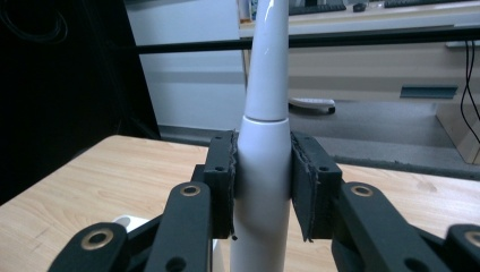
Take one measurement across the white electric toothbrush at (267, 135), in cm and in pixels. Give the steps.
True size ≈ 1.8 cm
Edge pixels: (239, 134), (289, 137)
Size in pixels = √((289 - 239)² + (137 - 134)²) = 50 px
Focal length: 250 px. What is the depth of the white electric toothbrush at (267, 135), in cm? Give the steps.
Depth = focal length · true size / size in pixels = 250 · 1.8 / 50 = 9.0 cm
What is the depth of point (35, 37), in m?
1.12
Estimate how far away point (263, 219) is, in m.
0.09
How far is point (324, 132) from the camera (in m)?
1.66
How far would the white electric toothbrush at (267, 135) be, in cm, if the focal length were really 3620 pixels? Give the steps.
Depth = focal length · true size / size in pixels = 3620 · 1.8 / 50 = 130.3 cm
